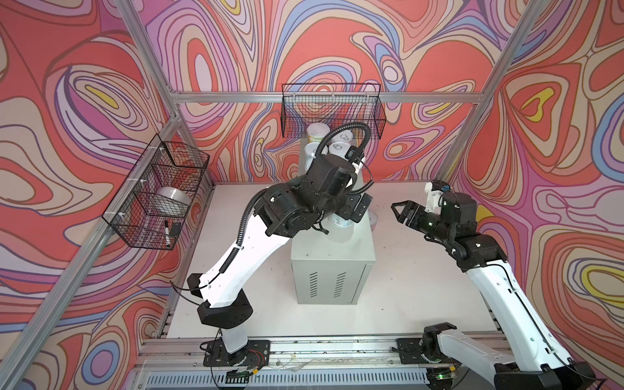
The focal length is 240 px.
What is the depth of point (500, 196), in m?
0.86
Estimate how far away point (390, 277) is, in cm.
91.1
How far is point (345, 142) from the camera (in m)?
0.78
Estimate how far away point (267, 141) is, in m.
1.10
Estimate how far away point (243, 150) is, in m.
1.13
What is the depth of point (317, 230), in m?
0.46
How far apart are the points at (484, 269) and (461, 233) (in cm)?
9.2
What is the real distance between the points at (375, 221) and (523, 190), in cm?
49.8
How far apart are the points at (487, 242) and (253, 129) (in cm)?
93.9
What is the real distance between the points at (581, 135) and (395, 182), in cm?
72.8
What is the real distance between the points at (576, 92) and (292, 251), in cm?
83.1
